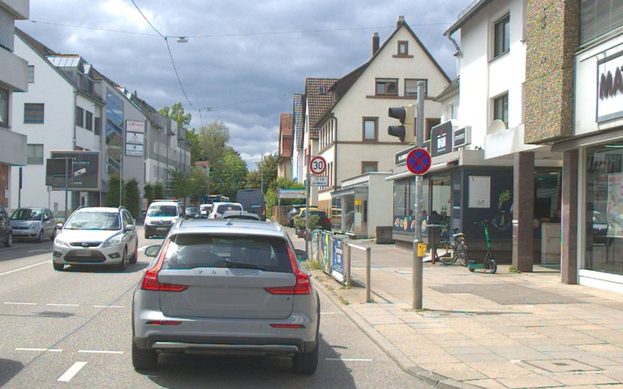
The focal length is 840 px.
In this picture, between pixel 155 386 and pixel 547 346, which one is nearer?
pixel 155 386

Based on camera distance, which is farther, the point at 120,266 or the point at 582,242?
the point at 120,266

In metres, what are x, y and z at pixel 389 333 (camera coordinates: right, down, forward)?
(1.01, 1.72, 11.05)

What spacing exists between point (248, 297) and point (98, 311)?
5.81 meters

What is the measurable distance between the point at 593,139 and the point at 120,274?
34.6 ft

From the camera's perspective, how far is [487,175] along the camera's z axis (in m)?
24.8

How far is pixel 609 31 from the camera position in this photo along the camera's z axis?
52.7ft

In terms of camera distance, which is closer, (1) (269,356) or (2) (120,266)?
(1) (269,356)

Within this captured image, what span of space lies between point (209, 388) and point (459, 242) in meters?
17.3

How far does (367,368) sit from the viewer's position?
8.85 m

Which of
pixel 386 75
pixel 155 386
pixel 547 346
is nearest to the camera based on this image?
pixel 155 386

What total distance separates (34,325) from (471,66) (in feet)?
86.9

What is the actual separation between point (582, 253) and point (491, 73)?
50.0ft

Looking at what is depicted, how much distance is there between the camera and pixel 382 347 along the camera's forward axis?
1021 centimetres

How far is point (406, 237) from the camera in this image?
33.1 metres

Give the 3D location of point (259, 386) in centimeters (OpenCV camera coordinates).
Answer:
(-47, 166, 763)

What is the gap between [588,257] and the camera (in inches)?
720

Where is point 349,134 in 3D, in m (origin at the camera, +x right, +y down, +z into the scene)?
(2.50, -3.86, 57.12)

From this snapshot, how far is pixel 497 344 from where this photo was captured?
32.9 ft

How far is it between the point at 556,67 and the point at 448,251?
8583 millimetres

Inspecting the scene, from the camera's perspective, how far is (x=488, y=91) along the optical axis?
1274 inches

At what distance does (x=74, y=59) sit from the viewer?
232 feet

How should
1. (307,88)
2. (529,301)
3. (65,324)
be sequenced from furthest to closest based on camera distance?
(307,88), (529,301), (65,324)
